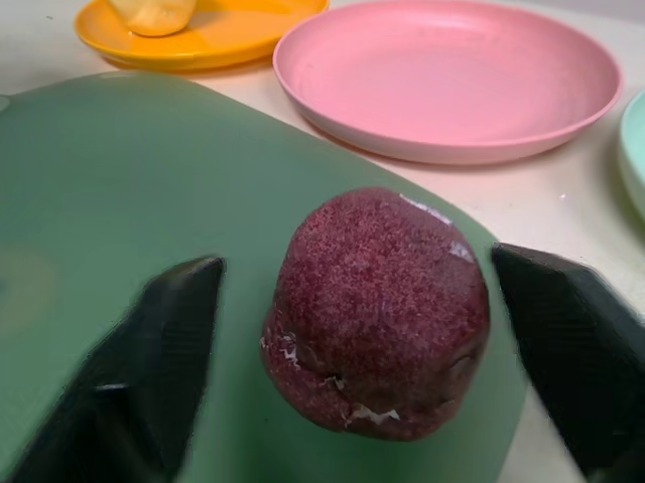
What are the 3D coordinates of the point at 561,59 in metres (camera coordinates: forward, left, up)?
(0.244, -0.149, 0.112)

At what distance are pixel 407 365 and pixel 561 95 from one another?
0.22 m

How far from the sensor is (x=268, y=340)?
10.1 cm

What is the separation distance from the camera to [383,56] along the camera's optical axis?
0.28 m

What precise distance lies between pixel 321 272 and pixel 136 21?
30.3cm

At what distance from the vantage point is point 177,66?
0.863 feet

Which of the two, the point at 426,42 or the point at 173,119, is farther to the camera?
the point at 426,42

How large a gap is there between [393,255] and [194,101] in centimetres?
20.4

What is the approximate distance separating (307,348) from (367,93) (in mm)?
199

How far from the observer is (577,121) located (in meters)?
0.20

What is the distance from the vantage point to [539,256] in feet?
0.29

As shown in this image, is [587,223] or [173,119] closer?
[587,223]

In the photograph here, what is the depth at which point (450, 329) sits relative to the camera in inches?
3.21

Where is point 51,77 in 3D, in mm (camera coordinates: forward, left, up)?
(277, 188, 116)

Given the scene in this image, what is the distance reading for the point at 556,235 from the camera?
16.3cm

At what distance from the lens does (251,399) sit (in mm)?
94

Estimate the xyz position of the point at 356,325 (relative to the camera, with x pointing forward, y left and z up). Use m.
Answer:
(0.081, -0.008, -0.017)

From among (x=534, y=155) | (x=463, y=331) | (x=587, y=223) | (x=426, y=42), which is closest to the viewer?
(x=463, y=331)

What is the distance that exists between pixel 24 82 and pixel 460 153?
292 mm

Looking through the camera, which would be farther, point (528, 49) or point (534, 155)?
point (528, 49)

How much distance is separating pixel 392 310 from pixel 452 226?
0.03 metres

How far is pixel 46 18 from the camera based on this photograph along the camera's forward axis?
0.36 metres

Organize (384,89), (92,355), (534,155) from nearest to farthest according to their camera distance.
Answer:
(92,355) < (534,155) < (384,89)
